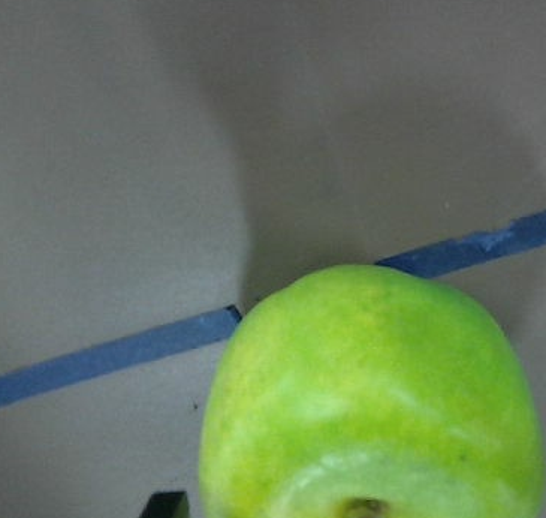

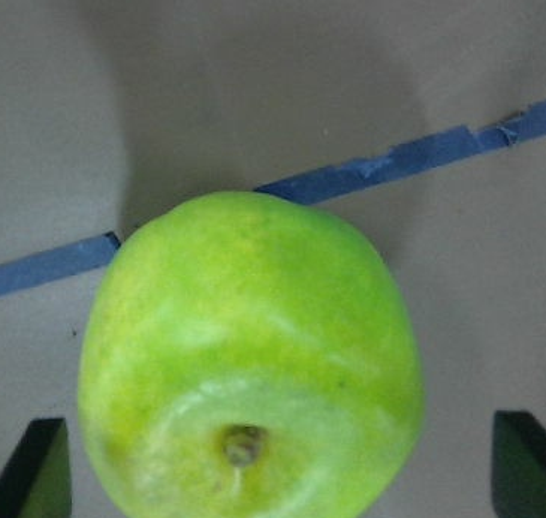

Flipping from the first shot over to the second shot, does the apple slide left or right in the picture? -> left
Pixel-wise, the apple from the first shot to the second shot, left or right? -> left
